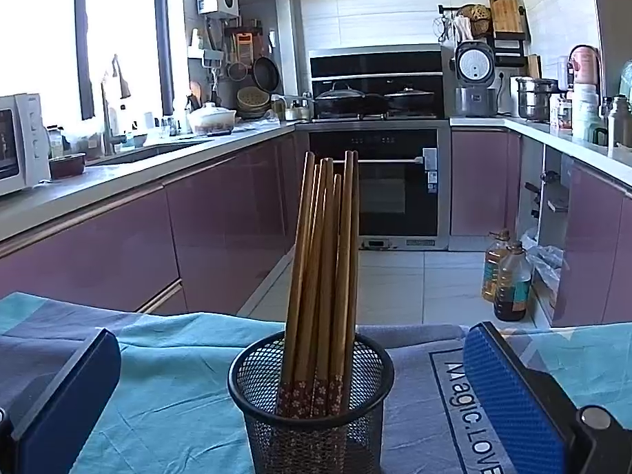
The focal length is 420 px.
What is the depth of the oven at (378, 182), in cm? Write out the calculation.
Physical size ≈ 78.0 cm
Edge pixels: (378, 120), (378, 249)
Size in the image = 249 - 120 = 129 px
Depth = focal length * physical size / size in the image = 420 * 78.0 / 129 = 254.0 cm
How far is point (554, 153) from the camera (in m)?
1.437
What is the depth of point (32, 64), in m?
1.426
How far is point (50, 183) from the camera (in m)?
1.030
